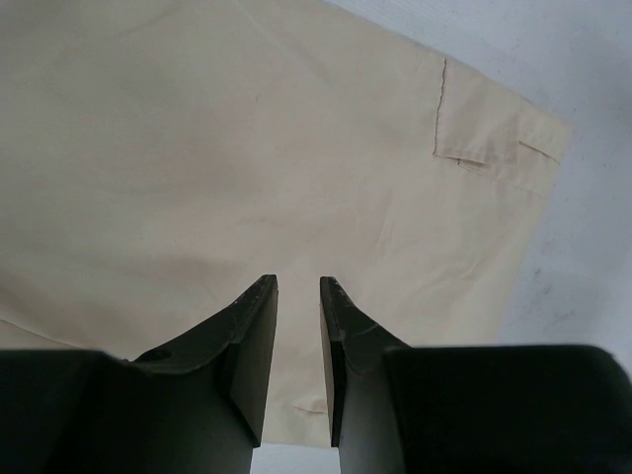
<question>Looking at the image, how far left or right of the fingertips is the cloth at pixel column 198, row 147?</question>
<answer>The lateral shift required before the jaws line up with the cloth is 2.5 inches to the left.</answer>
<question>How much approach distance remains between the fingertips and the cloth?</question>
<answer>Moving straight along its axis, the tool tip reaches the level of the cloth after 4.0 inches.</answer>
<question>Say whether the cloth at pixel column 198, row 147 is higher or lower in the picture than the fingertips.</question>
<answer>In the picture, the cloth at pixel column 198, row 147 appears higher than the fingertips.</answer>
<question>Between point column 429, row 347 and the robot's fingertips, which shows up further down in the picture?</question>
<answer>In the picture, point column 429, row 347 appears further down.</answer>
